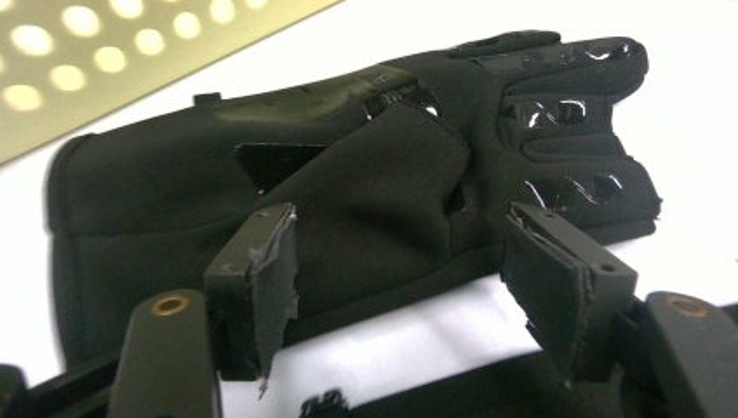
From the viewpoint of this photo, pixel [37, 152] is 14.2 centimetres away.
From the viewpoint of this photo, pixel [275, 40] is 16.9 centimetres away.
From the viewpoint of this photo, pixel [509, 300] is 11.7 centimetres away.
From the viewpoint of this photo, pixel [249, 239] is 7.7 centimetres away.
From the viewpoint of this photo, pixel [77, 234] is 9.3 centimetres away.
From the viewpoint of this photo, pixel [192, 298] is 6.6 centimetres away.
